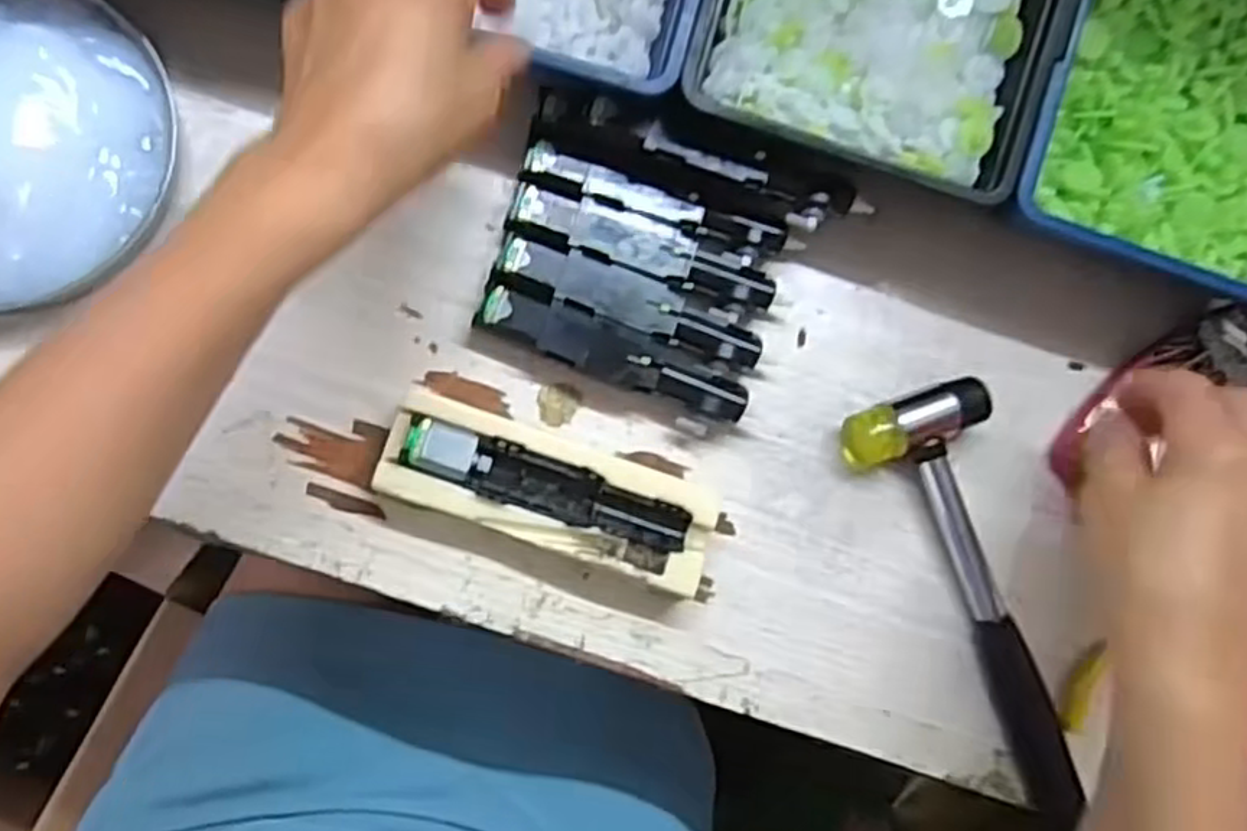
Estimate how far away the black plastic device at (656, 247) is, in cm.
40.0
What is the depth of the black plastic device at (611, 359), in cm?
39.3
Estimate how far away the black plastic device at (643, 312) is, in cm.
39.8
